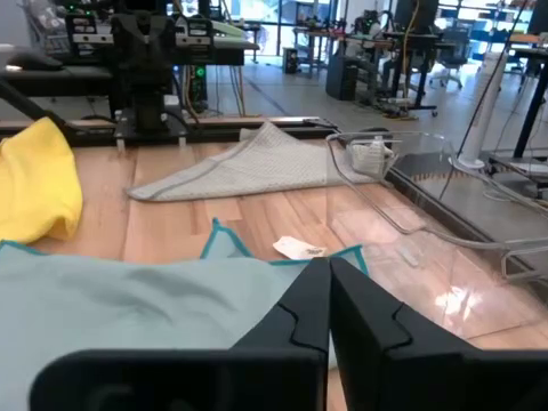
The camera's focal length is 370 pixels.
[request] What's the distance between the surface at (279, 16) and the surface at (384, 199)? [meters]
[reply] ~5.647 meters
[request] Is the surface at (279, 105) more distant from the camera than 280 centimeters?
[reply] yep
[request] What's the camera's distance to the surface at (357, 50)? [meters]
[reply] ~5.266 meters
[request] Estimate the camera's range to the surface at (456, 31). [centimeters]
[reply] ~494.7 centimeters
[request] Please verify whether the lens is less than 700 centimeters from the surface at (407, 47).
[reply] yep
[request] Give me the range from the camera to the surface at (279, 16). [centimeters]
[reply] ~545.6 centimeters
